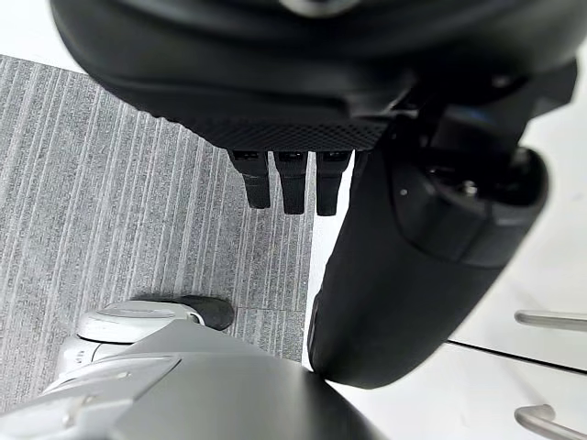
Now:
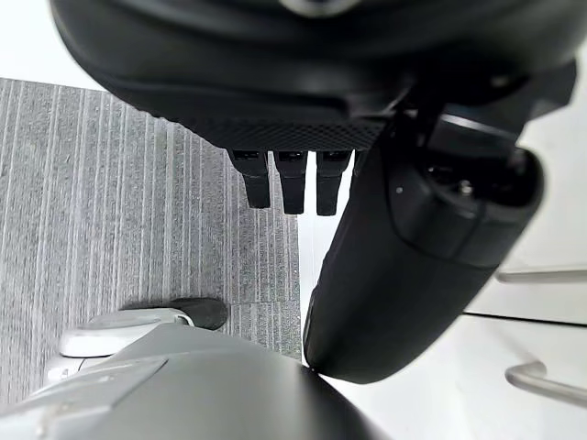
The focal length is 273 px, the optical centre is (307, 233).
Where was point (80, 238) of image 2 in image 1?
[104, 225]
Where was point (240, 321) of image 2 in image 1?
[245, 325]
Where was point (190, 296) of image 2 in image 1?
[200, 294]
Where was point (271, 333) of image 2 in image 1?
[273, 341]
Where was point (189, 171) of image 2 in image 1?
[215, 174]
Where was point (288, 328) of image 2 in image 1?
[291, 339]
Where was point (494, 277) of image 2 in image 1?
[512, 316]
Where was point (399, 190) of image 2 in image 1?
on the gripper
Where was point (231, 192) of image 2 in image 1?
hidden
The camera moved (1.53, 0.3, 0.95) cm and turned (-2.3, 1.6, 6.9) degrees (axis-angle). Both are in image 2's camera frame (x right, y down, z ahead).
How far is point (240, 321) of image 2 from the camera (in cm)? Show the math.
Same point in image 1: (245, 325)
Lens distortion: small
Without the rotation = (245, 325) rotated by (2.3, -1.6, -6.9) degrees = (249, 321)
Disparity in x = 249 - 240 = 9 px, too small to triangulate
Depth by eye: about 55.1 cm
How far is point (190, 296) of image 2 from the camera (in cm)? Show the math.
Same point in image 1: (200, 294)
Lens distortion: small
Without the rotation = (200, 294) rotated by (2.3, -1.6, -6.9) degrees = (200, 296)
Disparity in x = 200 - 190 = 10 px
Pixels from centre = 200 - 307 = -107 px
Depth = (focal length * move right - pixels from centre * move ahead) / disparity = (273 * 1.53 - (-107) * 0.95) / 10 = (417.69 - (-101.65)) / 10 = 519.34 / 10 = 51.9 cm
